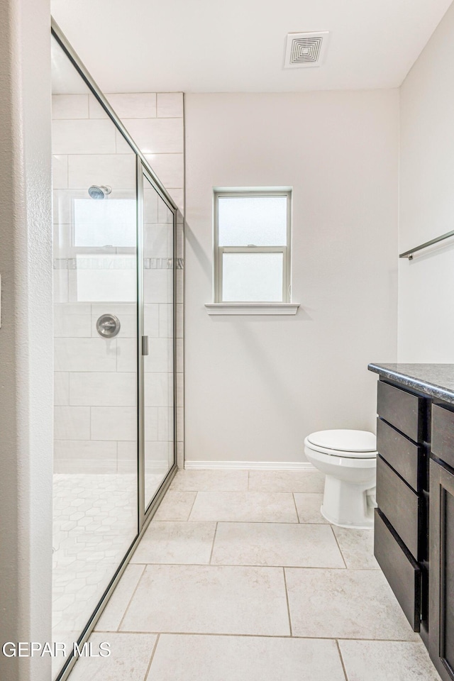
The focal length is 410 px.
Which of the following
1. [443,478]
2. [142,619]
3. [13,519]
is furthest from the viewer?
[142,619]

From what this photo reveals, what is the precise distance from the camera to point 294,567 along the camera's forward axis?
174 cm

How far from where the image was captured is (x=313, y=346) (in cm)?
278

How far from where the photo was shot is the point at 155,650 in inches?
50.9

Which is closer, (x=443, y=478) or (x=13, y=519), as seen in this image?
(x=13, y=519)

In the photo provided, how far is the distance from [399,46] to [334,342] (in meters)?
1.72

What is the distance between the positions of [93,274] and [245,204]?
1681 millimetres

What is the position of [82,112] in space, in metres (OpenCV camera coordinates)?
(-0.47, -0.75, 1.35)

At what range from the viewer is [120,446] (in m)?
1.72

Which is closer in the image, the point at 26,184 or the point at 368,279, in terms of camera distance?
the point at 26,184

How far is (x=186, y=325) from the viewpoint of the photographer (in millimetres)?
2816

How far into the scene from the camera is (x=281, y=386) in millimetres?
2801

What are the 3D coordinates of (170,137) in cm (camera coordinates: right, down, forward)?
(-38, -136, 276)

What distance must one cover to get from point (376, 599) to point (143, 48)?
2877 mm

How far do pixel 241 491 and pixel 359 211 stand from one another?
1944 millimetres

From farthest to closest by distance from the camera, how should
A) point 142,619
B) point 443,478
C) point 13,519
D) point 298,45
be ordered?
point 298,45 → point 142,619 → point 443,478 → point 13,519

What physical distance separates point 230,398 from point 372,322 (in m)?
1.08

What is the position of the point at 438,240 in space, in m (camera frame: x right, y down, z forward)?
(1.04, -0.49, 2.03)

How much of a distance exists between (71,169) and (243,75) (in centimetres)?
177

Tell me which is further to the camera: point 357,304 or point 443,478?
point 357,304

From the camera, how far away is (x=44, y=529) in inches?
38.3

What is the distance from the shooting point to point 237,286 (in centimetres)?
288

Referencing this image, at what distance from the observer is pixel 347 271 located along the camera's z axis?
108 inches
